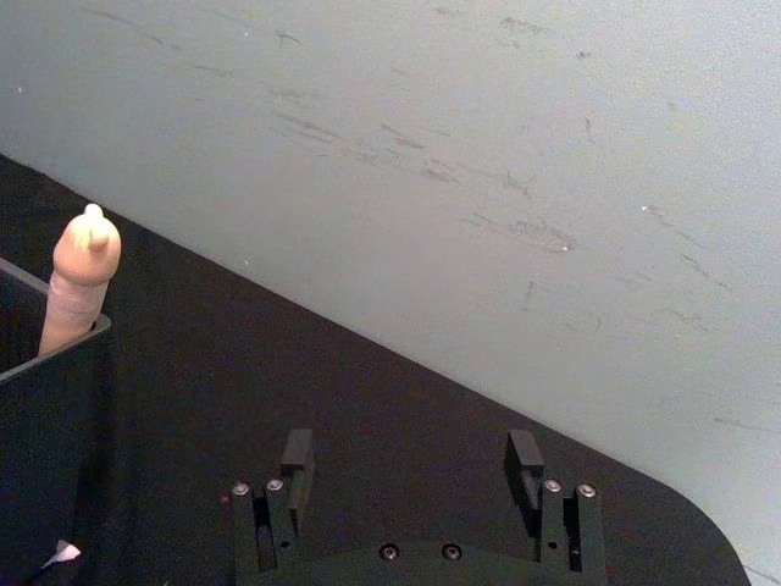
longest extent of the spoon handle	0.045 m
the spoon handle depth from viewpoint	0.141 m
